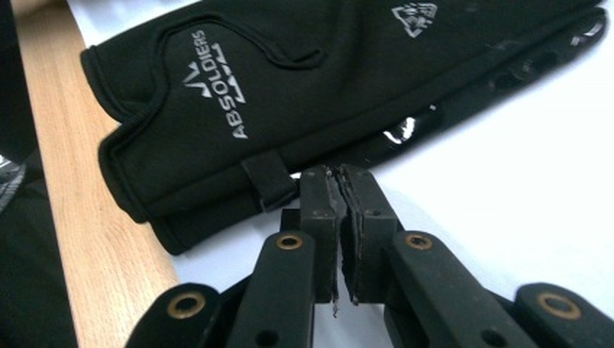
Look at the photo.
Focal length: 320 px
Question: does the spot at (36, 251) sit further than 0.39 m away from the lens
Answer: No

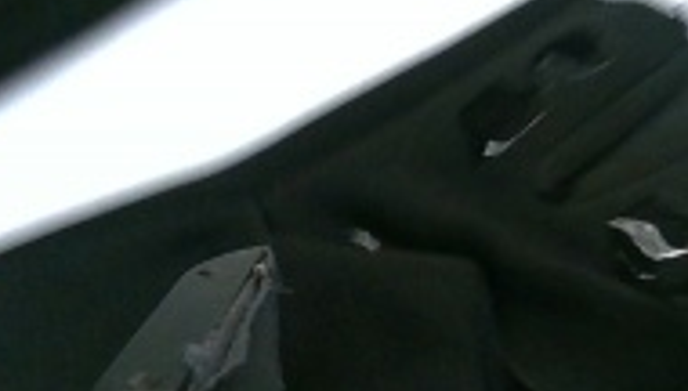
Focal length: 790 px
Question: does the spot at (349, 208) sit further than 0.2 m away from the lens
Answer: No

